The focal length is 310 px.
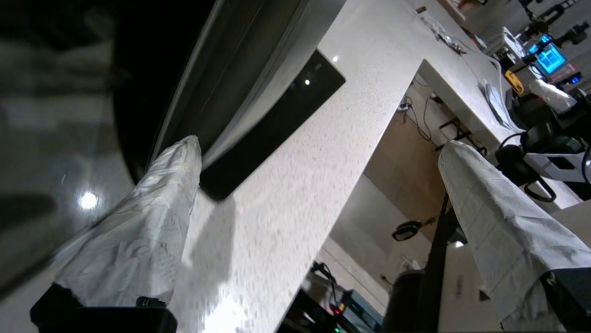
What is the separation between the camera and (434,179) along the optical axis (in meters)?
2.219

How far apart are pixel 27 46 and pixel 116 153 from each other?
0.335 feet

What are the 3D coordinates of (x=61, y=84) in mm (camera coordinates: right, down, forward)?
(-173, -61, 229)

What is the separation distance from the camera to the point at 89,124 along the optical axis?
22.7 cm

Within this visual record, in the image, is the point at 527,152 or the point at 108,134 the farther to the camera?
the point at 527,152

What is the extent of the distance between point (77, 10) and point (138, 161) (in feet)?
0.487

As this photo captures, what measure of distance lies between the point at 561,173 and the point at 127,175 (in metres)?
0.716

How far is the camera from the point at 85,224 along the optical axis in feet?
0.651

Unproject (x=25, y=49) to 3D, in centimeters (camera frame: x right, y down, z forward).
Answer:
(-19.7, -8.5, 22.7)

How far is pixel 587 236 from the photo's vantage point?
0.349m

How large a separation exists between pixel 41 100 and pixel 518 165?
745 millimetres

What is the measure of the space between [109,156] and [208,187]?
0.075 m

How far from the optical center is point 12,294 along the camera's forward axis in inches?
6.52

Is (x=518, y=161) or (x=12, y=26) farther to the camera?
(x=518, y=161)

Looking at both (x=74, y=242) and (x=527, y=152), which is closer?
(x=74, y=242)

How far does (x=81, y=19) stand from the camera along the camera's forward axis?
0.865 feet

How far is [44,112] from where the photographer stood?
0.701 feet

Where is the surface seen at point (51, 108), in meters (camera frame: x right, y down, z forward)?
(-0.171, -0.040, 0.218)

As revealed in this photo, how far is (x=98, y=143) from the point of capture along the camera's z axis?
225 mm

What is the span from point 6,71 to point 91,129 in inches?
2.48

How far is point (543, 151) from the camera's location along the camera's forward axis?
0.586 metres
